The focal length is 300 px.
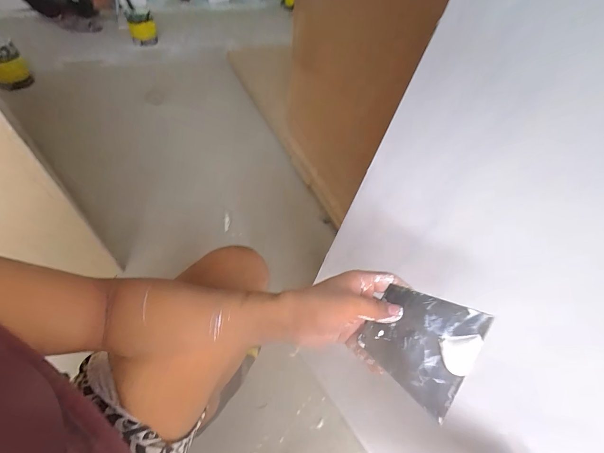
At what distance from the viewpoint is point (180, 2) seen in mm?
2145

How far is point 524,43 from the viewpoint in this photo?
11.14 inches

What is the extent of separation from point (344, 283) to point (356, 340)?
0.212 feet

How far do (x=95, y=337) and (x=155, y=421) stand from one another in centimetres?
14.4

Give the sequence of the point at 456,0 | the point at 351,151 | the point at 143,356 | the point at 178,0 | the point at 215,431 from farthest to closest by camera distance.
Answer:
1. the point at 178,0
2. the point at 351,151
3. the point at 215,431
4. the point at 143,356
5. the point at 456,0

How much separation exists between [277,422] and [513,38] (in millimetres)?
829

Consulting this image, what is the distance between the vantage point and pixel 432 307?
1.004 ft

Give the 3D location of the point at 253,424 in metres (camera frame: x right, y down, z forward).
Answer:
(-0.117, 0.475, 0.709)

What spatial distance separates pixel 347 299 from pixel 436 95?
0.869 feet

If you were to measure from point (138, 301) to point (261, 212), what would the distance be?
1146mm

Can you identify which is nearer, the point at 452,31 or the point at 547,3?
the point at 547,3

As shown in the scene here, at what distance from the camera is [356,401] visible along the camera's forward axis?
706 millimetres

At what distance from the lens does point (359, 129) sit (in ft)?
3.36

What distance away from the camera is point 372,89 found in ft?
2.72

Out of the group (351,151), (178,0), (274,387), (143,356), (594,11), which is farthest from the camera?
(178,0)

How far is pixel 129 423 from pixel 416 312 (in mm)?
375

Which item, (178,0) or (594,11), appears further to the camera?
(178,0)

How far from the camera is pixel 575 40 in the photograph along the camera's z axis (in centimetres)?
26.3

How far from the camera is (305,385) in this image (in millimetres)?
768

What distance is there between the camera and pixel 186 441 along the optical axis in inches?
16.37

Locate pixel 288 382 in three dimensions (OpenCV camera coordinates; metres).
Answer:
(-0.034, 0.407, 0.772)

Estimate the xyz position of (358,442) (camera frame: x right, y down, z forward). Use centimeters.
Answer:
(13.3, 50.8, 69.5)

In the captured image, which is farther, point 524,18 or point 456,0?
point 456,0
